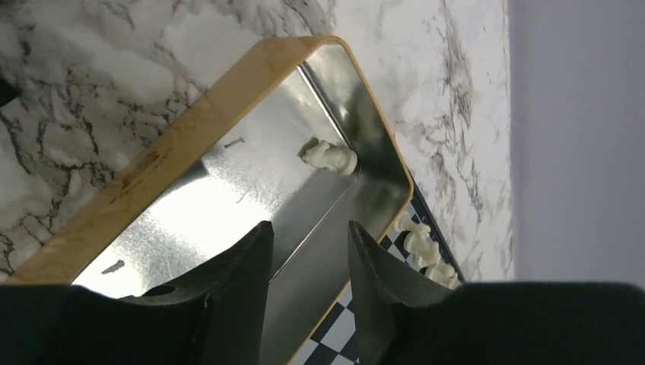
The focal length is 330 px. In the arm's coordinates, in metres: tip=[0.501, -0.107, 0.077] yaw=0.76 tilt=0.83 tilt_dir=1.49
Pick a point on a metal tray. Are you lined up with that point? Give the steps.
Metal tray: pixel (249, 184)
Going straight down, the gripper lands at: (251, 193)
Gap right in the image ≈ -0.002 m
Gap up in the image ≈ 0.006 m
Image right, in the arm's axes = (cos(yaw), sin(yaw)) = (cos(0.76), sin(0.76)) = (0.725, 0.689)
Image up, in the arm's axes = (-sin(yaw), cos(yaw)) = (-0.689, 0.725)
Move = gap right × image right + gap up × image up = -0.002 × (0.725, 0.689) + 0.006 × (-0.689, 0.725) = (-0.006, 0.003) m
Target = tip + move = (0.501, -0.107) + (-0.006, 0.003) = (0.495, -0.104) m
Length of the move = √((-0.006)² + 0.003²) = 0.007 m
Lined up (within 0.02 m)? 0.007 < 0.02, so yes
